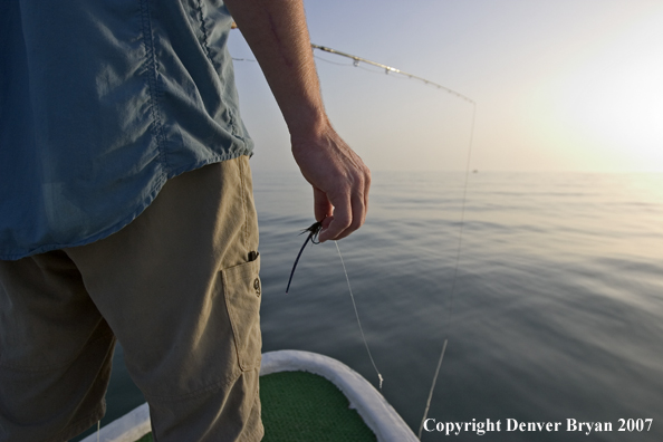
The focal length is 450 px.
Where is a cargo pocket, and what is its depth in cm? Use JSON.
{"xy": [244, 310], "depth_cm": 65.7}
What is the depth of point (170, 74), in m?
0.560
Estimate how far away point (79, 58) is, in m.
0.512
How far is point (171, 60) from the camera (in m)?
0.558
